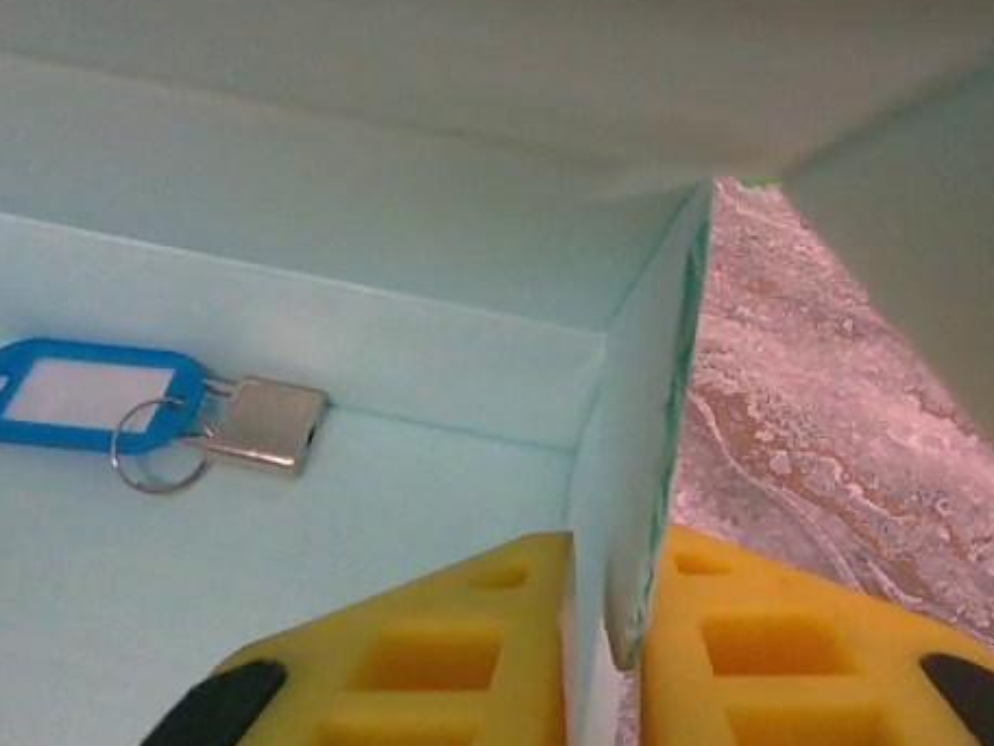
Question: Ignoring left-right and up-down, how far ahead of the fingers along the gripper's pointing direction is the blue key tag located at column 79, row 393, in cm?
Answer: 6.9 cm in the pointing direction.

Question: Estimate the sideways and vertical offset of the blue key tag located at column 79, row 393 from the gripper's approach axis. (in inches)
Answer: Move the gripper 4.0 in to the left and 1.0 in down.

